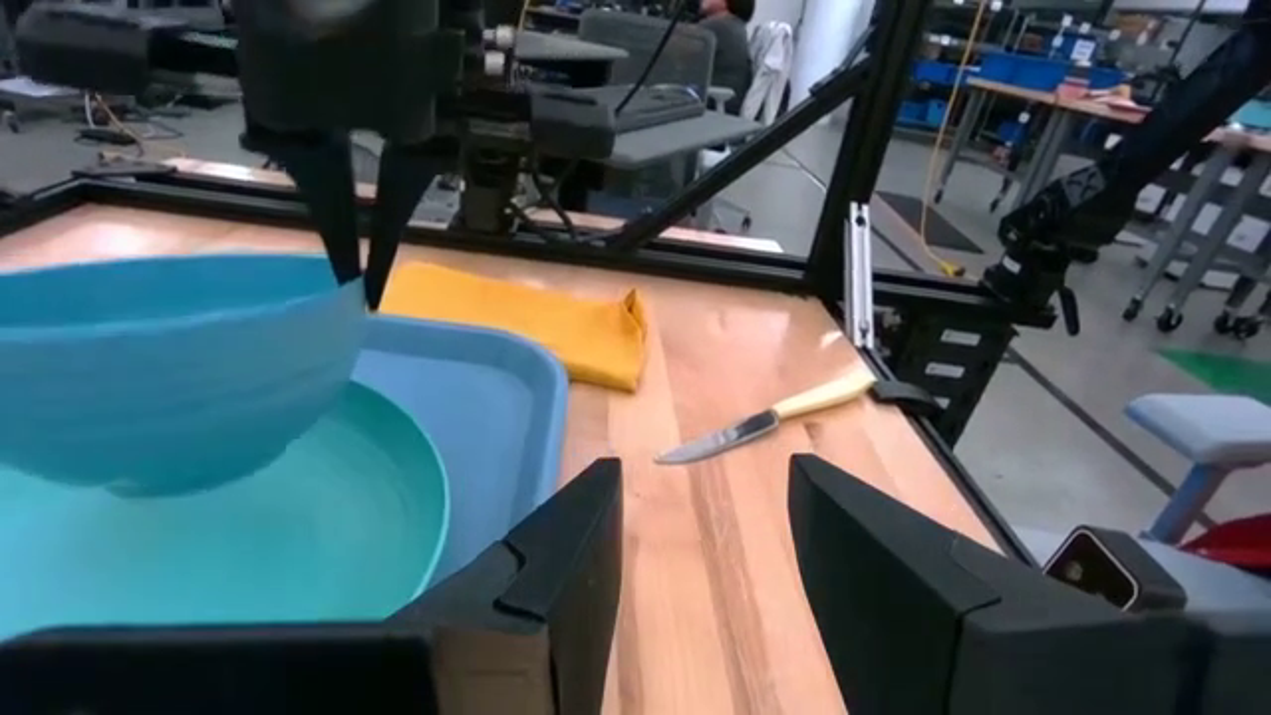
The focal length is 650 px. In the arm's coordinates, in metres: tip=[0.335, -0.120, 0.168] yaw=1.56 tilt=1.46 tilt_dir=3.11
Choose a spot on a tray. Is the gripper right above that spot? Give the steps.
Tray: pixel (479, 384)
Spot straight below the gripper: below the picture
Offset right in the picture ≈ -0.091 m
Offset up in the picture ≈ 0.293 m
Picture right, in the arm's axes = (cos(yaw), sin(yaw)) = (cos(1.56), sin(1.56)) = (0.011, 1.000)
Picture up, in the arm's axes = (-sin(yaw), cos(yaw)) = (-1.000, 0.011)
Move = offset right × picture right + offset up × picture up = -0.091 × (0.011, 1.000) + 0.293 × (-1.000, 0.011) = (-0.294, -0.088) m
Goal = tip + move = (0.335, -0.120) + (-0.294, -0.088) = (0.041, -0.208) m
Distance to move = √((-0.294)² + (-0.088)²) = 0.307 m
Lined up (within 0.02 m)? 0.307 ≥ 0.02, so no
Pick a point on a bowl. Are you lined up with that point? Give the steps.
Bowl: pixel (179, 358)
Spot straight below the gripper: below the picture
Offset right in the picture ≈ -0.151 m
Offset up in the picture ≈ 0.093 m
Picture right, in the arm's axes = (cos(yaw), sin(yaw)) = (cos(1.56), sin(1.56)) = (0.011, 1.000)
Picture up, in the arm's axes = (-sin(yaw), cos(yaw)) = (-1.000, 0.011)
Move = offset right × picture right + offset up × picture up = -0.151 × (0.011, 1.000) + 0.093 × (-1.000, 0.011) = (-0.095, -0.150) m
Goal = tip + move = (0.335, -0.120) + (-0.095, -0.150) = (0.240, -0.270) m
Distance to move = √((-0.095)² + (-0.150)²) = 0.178 m
Lined up (within 0.02 m)? 0.178 ≥ 0.02, so no
